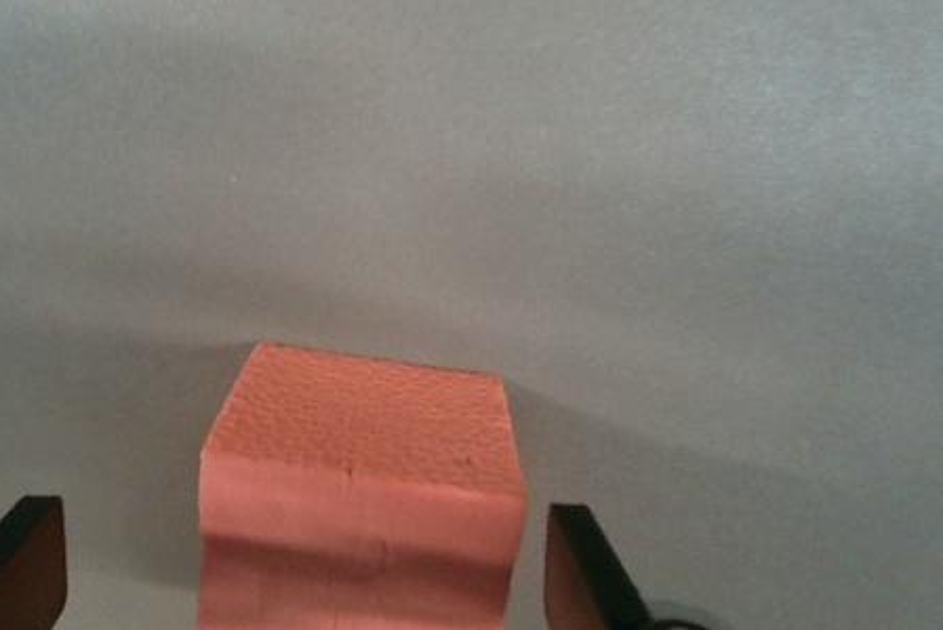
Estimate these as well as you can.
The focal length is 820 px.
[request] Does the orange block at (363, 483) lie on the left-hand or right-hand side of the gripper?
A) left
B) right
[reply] B
